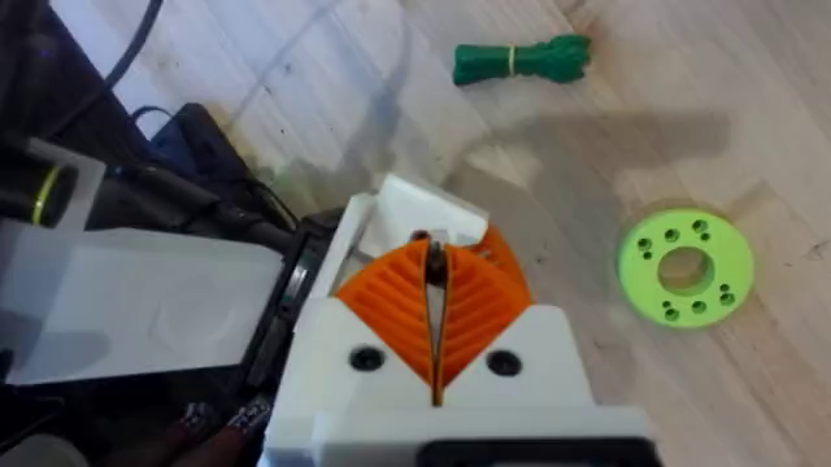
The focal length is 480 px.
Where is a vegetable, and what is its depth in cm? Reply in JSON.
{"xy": [522, 60], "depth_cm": 33.8}
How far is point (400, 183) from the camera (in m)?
0.220
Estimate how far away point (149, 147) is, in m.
0.446
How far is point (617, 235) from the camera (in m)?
0.367
